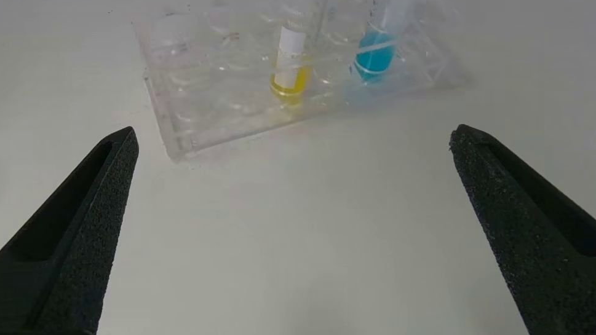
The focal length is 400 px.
As for the point at [515, 226] and the point at [126, 222], the farther away is the point at [126, 222].
The camera depth at the point at [256, 309] is 10 in.
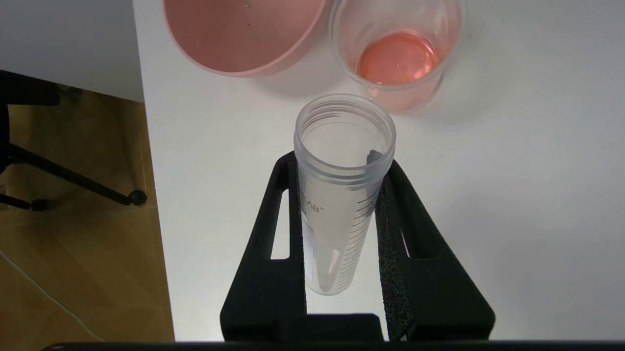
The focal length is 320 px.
As for the point at [142, 228] and the point at [424, 196], the farther away is the point at [142, 228].
The camera depth at the point at [42, 295] is 60 in.
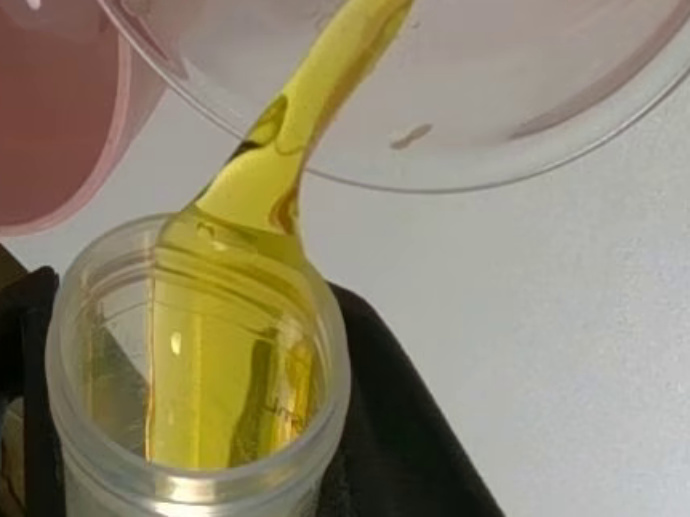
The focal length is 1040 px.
As for the point at [490, 348] and the point at [215, 490], the farther away is the point at [490, 348].
The camera depth at the point at [669, 269] is 10 in.
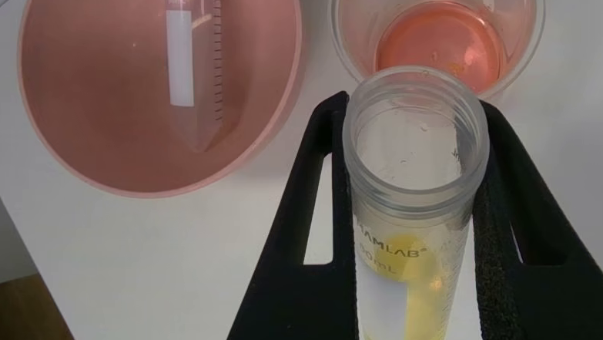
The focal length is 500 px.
As for the point at [5, 327] and the point at [206, 86], the farther away is the point at [5, 327].
The camera depth at the point at [525, 297] is 3 in.
